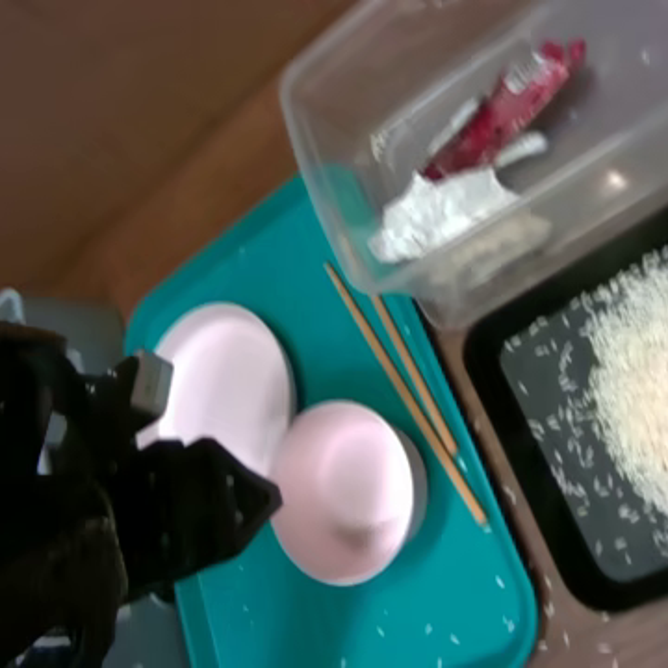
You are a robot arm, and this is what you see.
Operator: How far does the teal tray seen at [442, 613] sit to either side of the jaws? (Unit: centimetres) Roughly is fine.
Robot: right 2
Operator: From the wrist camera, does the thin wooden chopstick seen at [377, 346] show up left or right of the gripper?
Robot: left
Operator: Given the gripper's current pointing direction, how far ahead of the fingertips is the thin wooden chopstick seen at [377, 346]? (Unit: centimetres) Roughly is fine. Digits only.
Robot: 34
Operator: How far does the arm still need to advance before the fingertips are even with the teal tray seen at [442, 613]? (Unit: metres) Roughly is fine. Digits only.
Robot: 0.22
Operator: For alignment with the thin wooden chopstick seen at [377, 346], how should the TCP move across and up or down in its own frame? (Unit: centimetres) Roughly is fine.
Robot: left 2 / down 13
